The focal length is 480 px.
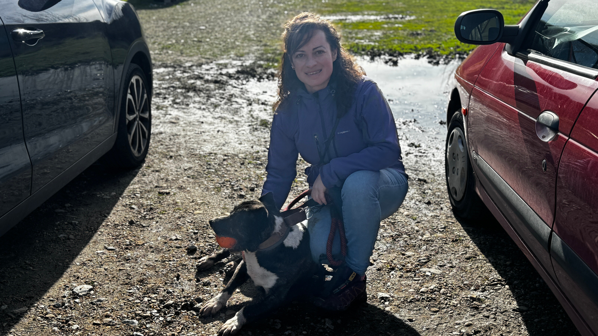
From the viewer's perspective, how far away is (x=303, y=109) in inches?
109

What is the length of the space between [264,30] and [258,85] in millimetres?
6550

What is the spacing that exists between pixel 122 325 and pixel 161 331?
0.22 metres

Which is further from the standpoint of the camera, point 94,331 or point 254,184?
point 254,184

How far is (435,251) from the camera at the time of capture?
332 centimetres

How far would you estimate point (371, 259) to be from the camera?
326 centimetres

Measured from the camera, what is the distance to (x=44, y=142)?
9.44 ft

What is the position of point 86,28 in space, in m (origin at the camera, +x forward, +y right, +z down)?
(3.48, -1.53, -1.01)

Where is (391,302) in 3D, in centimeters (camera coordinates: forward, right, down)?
(279, 53, 78)

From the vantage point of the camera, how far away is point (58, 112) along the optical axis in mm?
3035

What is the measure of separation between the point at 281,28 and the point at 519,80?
12.8 m

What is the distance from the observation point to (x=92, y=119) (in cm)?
354

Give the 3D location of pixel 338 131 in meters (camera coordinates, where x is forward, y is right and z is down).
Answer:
(2.71, 0.22, -0.21)

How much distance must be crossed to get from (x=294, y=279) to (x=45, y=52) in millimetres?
1996

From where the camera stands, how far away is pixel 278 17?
57.2ft

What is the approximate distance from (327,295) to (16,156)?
1.84 meters

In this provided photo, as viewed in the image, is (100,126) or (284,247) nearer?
(284,247)

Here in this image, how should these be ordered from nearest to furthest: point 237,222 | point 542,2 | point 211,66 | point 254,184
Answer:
point 237,222 → point 542,2 → point 254,184 → point 211,66

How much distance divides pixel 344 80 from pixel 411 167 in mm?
2321

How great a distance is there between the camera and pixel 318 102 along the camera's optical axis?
108 inches

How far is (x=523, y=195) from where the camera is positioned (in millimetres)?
2350

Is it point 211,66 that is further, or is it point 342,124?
point 211,66

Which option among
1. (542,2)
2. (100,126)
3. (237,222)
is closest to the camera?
(237,222)
